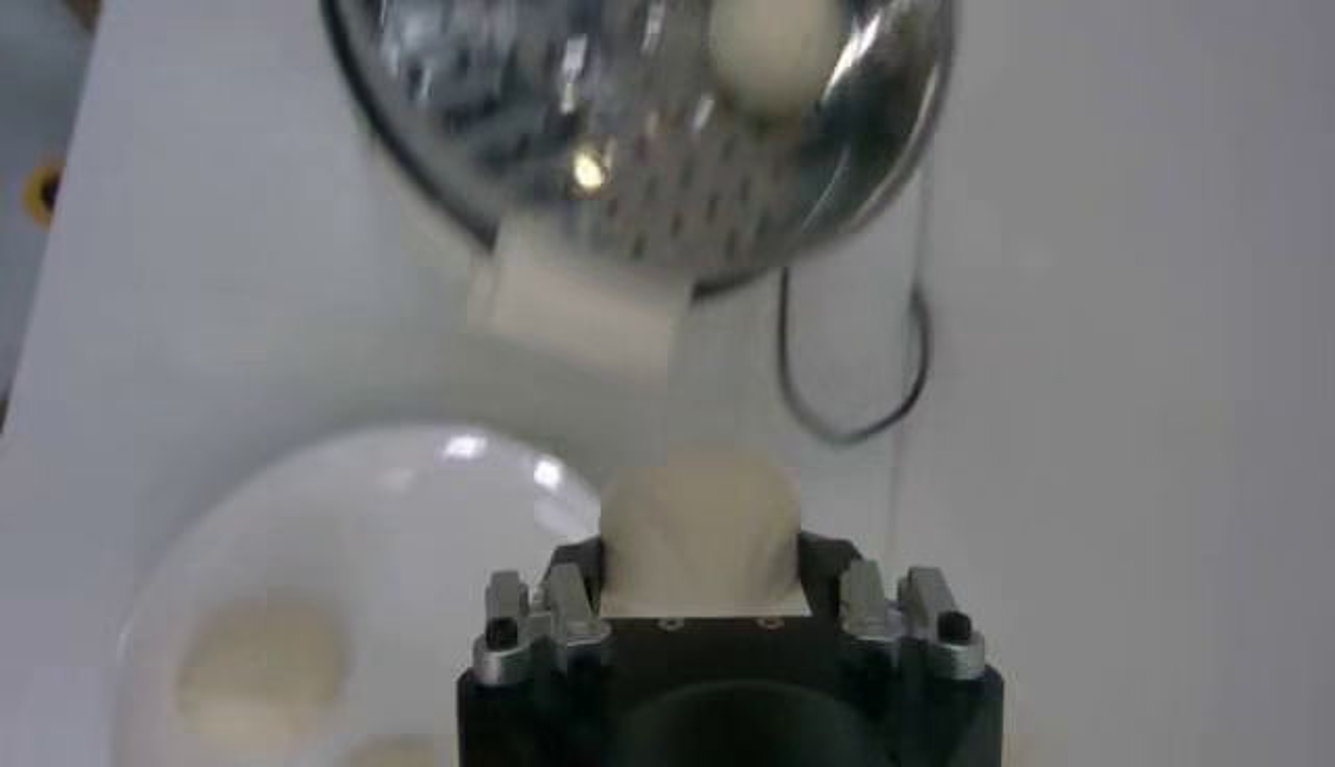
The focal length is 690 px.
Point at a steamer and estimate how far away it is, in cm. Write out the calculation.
Pixel: (628, 128)
Endpoints: (384, 146), (925, 146)
Size in the image = 925 - 384 = 541 px
Actual size ≈ 25.1 cm
Depth = focal length × actual size / size in the image = 690 × 25.1 / 541 = 32.0 cm
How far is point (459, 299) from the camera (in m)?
0.46
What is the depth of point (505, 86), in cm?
32.7
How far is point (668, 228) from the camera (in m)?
0.36
